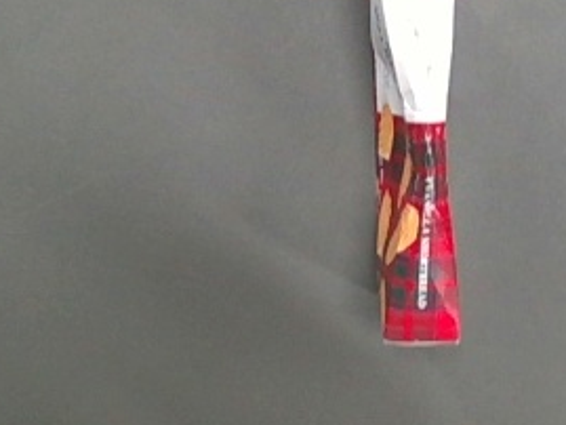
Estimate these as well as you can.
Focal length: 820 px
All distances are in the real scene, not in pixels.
**What's the distance between pixel (493,278) and pixel (337,171)?**
I'd say 125 mm.

**What's the distance between pixel (442,106) and pixel (261,57)?**
I'd say 153 mm.

**What's the distance between pixel (59,249) and pixel (539,295)?**
I'd say 321 mm.

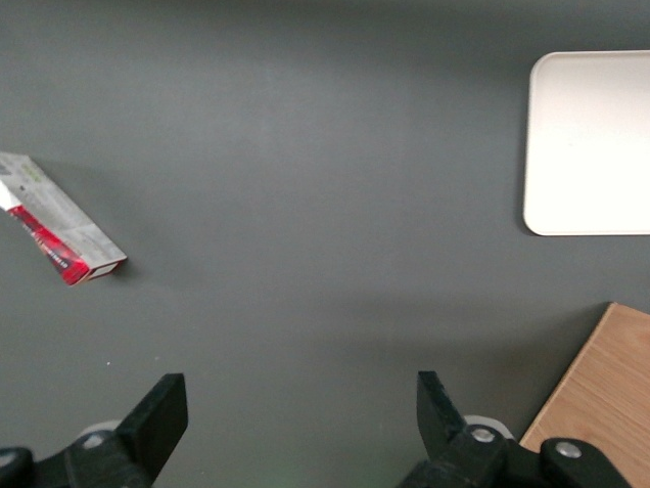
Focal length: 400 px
**What's the distance between pixel (398,144) and pixel (637,363)?**
I'd say 456 mm.

**What's the distance between pixel (28,207) and pixel (622,67)?**
I'd say 855 mm.

**What's the distance between pixel (164,149) and pixel (439,135)?**
I'd say 419 mm.

